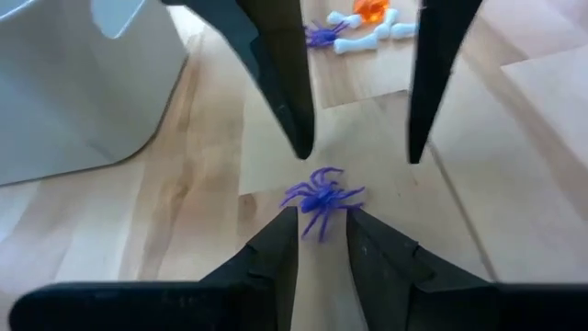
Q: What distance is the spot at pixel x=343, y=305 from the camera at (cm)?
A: 9.6
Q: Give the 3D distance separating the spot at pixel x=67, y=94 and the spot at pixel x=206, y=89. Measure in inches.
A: 3.1
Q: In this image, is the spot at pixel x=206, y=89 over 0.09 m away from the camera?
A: yes
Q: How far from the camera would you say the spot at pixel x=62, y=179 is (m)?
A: 0.176
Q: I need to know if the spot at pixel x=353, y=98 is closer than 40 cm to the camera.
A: yes
